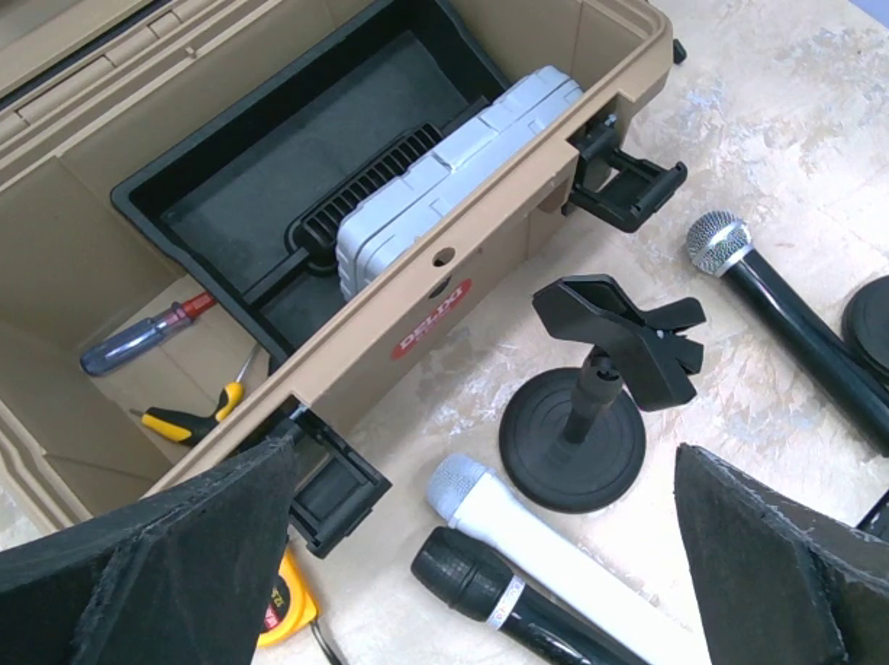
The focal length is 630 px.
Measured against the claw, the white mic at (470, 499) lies left.
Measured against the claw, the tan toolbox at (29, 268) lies left.
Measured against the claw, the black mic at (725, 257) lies right.
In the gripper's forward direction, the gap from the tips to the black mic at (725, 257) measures 11.9 inches.
